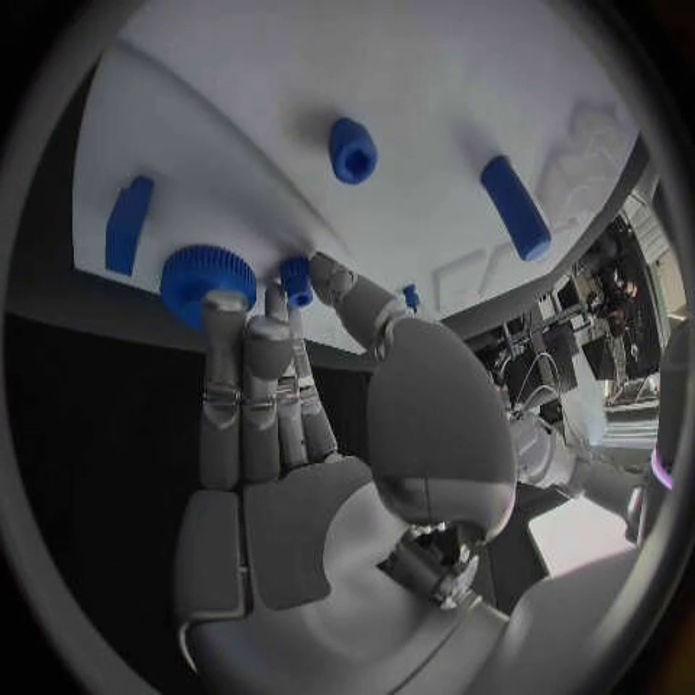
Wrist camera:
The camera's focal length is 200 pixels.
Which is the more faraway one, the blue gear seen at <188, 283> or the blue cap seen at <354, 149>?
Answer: blue gear
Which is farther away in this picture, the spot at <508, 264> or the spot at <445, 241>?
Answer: spot at <508, 264>
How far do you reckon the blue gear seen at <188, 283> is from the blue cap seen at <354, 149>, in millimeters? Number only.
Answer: 97
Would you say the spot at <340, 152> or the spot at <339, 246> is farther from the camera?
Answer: spot at <339, 246>
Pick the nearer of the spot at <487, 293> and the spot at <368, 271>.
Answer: spot at <368, 271>
